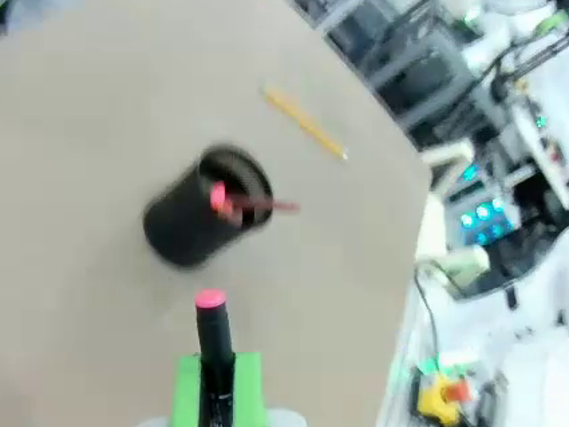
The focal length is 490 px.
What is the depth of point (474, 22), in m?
2.435
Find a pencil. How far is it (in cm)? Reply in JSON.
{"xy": [275, 97], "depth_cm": 67.2}
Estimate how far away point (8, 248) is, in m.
0.382
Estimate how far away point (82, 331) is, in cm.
39.7
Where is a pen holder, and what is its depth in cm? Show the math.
Position in the image: (185, 230)
Endpoints: (160, 256), (259, 165)
Span in pixels = sqrt((259 - 160)^2 + (256 - 165)^2) = 134 px
True span: about 12.7 cm
Depth = focal length * true span / span in pixels = 490 * 12.7 / 134 = 46.4 cm
